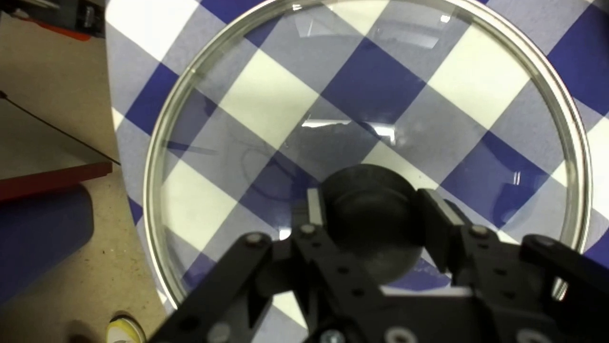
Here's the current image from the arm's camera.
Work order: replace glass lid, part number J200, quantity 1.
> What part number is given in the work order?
J200
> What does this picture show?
A black robotic gripper is at the dark knob of a clear glass lid on a checkered tablecloth.
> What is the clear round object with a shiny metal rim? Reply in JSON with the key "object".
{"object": "glass lid"}
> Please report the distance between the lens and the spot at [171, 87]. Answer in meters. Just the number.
0.21
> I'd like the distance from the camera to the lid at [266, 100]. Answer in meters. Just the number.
0.21
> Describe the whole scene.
Seen from above, a clear glass lid with a metal rim and a dark knob lies on a blue and white checkered cloth, with black gripper fingers around the knob. To the left, past the edge of the cloth, there is a beige floor with a blue object and a red edge above it. The tip of a shoe with some yellow on it shows near the bottom left.
